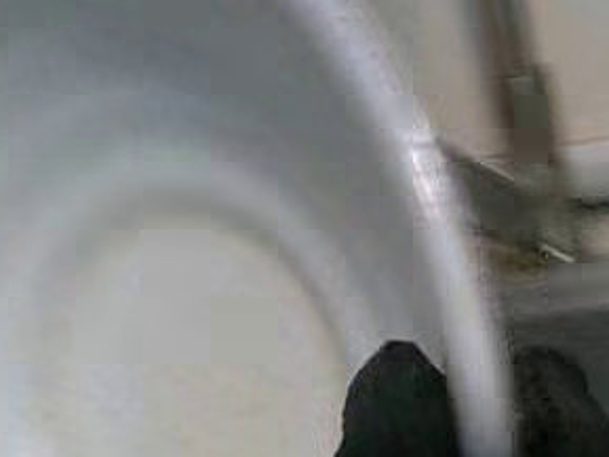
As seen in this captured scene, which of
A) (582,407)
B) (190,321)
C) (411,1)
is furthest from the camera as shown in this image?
(411,1)

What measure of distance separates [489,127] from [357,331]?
350 mm

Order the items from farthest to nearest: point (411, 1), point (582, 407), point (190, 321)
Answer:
point (411, 1)
point (190, 321)
point (582, 407)

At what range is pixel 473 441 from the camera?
2.74 inches

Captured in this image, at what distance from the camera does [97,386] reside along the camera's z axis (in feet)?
0.509

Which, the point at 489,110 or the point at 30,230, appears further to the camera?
the point at 489,110

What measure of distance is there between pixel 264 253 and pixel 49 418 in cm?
5.8

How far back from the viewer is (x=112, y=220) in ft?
0.492

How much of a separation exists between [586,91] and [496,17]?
86 mm

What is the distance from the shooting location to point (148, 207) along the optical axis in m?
0.146

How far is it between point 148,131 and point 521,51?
26.9 centimetres

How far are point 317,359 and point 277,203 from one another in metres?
0.024

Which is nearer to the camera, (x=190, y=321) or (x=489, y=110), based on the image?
(x=190, y=321)

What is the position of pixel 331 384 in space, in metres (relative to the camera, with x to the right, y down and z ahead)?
(0.004, 0.023, 0.124)

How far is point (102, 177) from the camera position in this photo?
0.149m

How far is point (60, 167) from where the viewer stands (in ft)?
0.496

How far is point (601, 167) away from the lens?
0.429m

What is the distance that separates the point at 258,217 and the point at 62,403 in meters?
0.057

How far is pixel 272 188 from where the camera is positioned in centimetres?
12.9

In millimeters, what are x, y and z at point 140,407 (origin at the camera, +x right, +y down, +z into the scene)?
(-29, 32, 150)

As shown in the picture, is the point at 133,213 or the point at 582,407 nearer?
the point at 582,407

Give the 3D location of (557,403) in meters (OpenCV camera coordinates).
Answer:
(0.022, 0.015, 0.071)

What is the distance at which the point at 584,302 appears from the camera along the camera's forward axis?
36.1 cm
